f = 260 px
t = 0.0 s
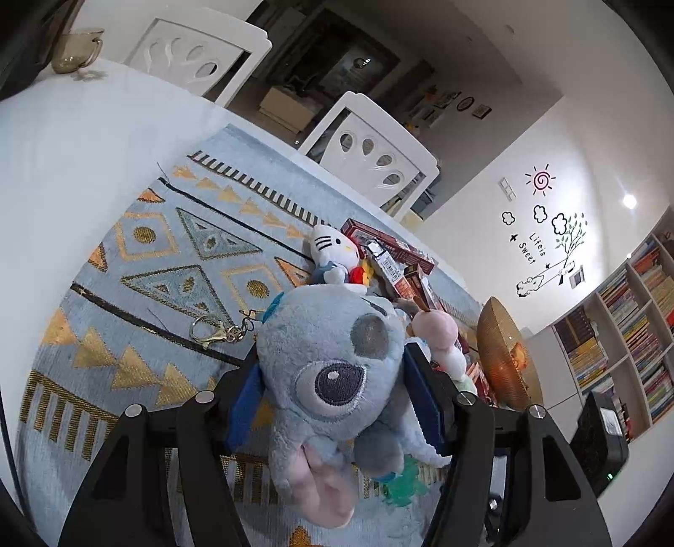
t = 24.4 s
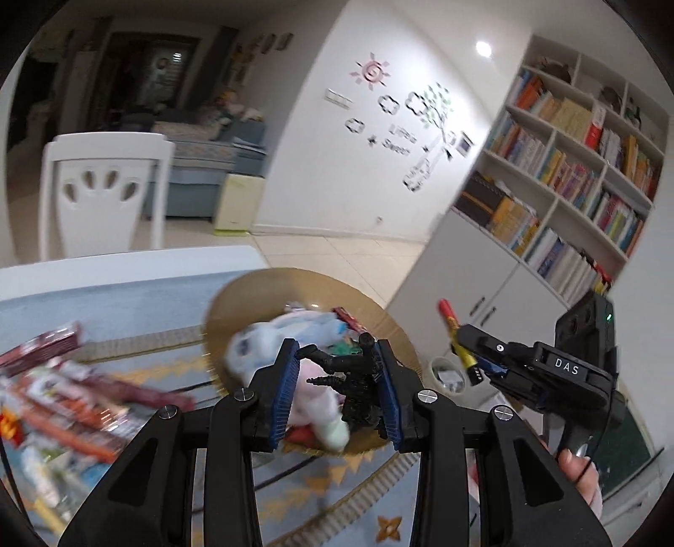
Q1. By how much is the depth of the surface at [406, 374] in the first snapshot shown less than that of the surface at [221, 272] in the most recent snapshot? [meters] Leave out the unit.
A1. 0.307

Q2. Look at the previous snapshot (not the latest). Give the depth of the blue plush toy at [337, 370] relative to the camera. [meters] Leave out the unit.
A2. 0.095

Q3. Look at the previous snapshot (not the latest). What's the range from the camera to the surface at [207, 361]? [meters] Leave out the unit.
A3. 0.139

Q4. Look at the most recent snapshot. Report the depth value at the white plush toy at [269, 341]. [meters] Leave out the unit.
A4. 0.247

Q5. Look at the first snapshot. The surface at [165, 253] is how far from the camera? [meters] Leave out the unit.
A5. 0.157

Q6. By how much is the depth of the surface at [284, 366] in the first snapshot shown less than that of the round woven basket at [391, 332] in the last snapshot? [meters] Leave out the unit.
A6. 0.274

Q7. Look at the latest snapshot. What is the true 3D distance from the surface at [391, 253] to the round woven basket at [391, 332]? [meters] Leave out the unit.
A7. 2.731

